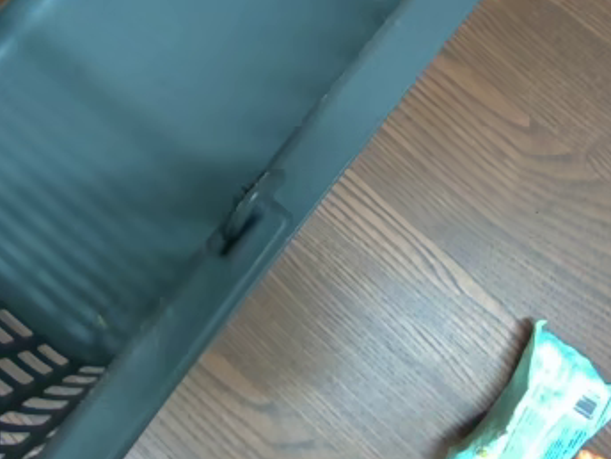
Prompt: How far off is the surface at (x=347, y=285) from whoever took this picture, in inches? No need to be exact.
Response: 16

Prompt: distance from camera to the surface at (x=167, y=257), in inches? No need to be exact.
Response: 16

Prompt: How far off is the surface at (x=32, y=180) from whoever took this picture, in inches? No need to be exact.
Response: 16

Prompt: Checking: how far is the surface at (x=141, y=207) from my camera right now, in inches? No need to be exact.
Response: 16

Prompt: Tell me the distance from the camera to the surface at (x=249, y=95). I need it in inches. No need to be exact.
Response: 16

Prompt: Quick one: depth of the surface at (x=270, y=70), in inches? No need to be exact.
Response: 16

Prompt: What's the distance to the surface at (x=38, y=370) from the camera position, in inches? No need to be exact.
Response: 13

